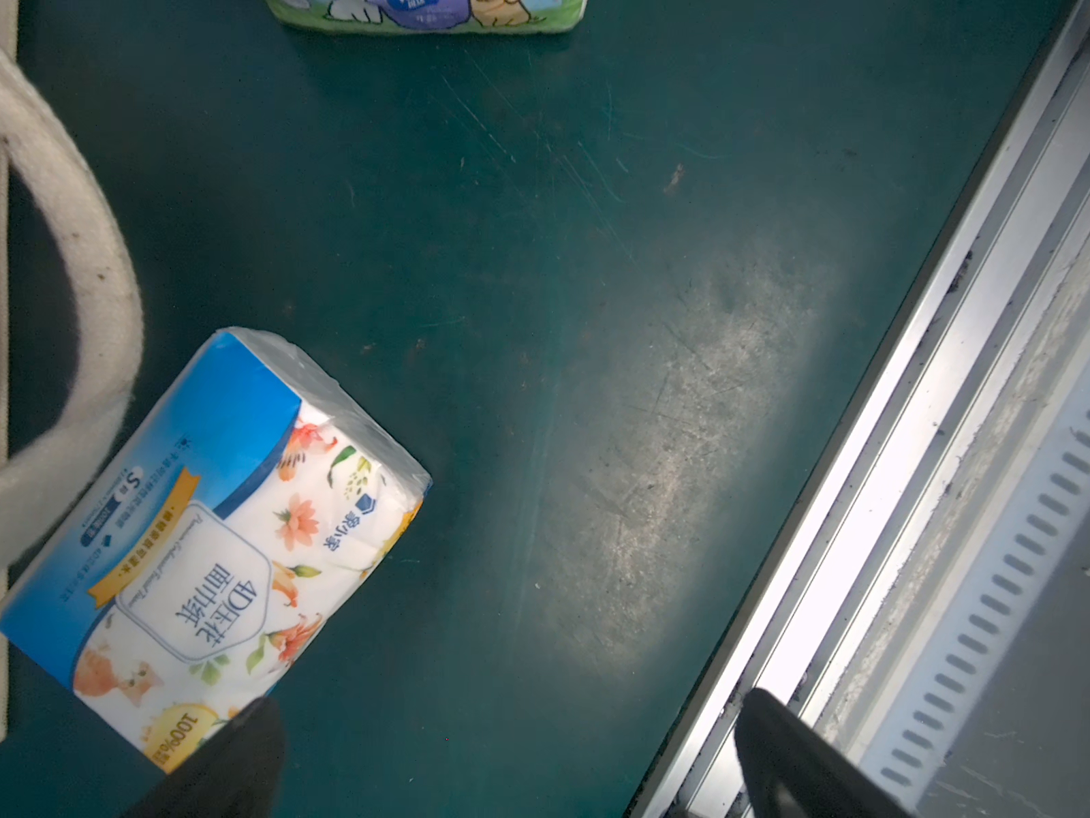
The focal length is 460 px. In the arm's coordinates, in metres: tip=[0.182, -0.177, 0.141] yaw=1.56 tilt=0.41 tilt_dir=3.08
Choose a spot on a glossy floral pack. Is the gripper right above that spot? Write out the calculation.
Glossy floral pack: at (239, 518)
Going straight down, the gripper lands at: (502, 521)
Gap right in the picture ≈ -0.084 m
Gap up in the picture ≈ 0.021 m
Picture right, in the arm's axes = (cos(yaw), sin(yaw)) = (cos(1.56), sin(1.56)) = (0.011, 1.000)
Picture up, in the arm's axes = (-sin(yaw), cos(yaw)) = (-1.000, 0.011)
Move = gap right · picture right + gap up · picture up = -0.084 · (0.011, 1.000) + 0.021 · (-1.000, 0.011) = (-0.022, -0.084) m
Goal = tip + move = (0.182, -0.177) + (-0.022, -0.084) = (0.160, -0.261) m
Length of the move = √((-0.022)² + (-0.084)²) = 0.087 m
Lined up (within 0.02 m)? 0.087 ≥ 0.02, so no
